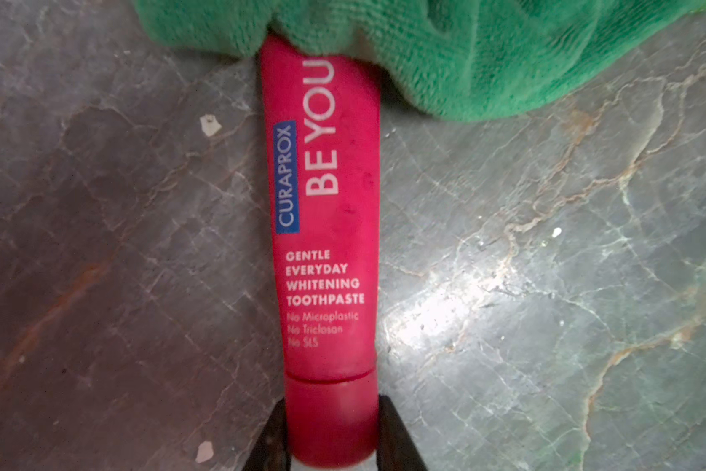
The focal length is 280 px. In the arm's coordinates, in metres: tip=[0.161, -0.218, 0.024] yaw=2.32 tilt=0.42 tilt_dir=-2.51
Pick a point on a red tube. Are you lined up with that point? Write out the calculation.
Red tube: at (325, 219)
Spot straight below the gripper: (333, 411)
Error right in the picture ≈ -0.002 m
Error up in the picture ≈ 0.059 m
Picture right, in the arm's axes = (cos(yaw), sin(yaw)) = (cos(2.32), sin(2.32)) = (-0.681, 0.732)
Picture up, in the arm's axes = (-sin(yaw), cos(yaw)) = (-0.732, -0.681)
Move = error right × picture right + error up × picture up = -0.002 × (-0.681, 0.732) + 0.059 × (-0.732, -0.681) = (-0.042, -0.042) m
Goal = tip + move = (0.161, -0.218) + (-0.042, -0.042) = (0.119, -0.260) m
Distance to move = √((-0.042)² + (-0.042)²) = 0.059 m
Lined up (within 0.02 m)? 0.059 ≥ 0.02, so no
